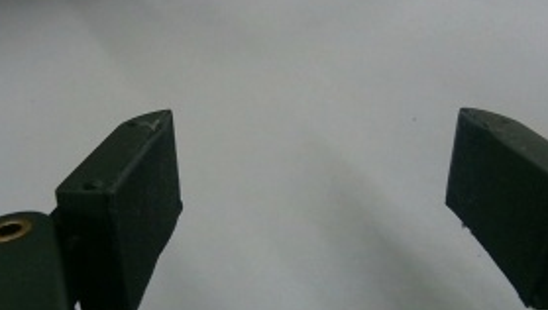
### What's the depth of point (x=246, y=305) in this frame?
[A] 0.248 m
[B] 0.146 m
[B] 0.146 m

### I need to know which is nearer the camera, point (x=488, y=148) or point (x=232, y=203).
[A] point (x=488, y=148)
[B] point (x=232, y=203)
[A] point (x=488, y=148)

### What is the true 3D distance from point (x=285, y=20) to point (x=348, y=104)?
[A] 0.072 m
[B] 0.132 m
[A] 0.072 m

